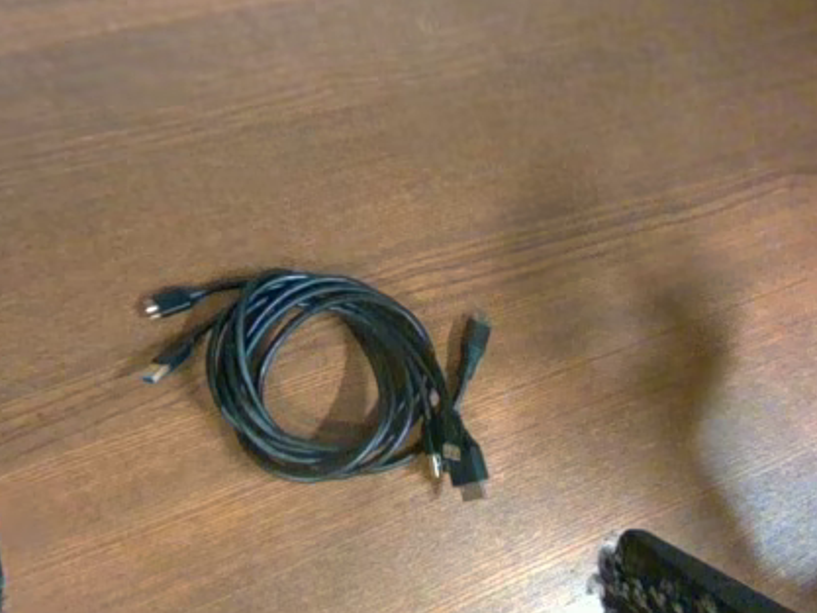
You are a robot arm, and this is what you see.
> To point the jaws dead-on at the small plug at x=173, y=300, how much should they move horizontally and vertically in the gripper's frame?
8.6 cm left, 7.9 cm down
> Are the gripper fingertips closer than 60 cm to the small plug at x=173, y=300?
yes
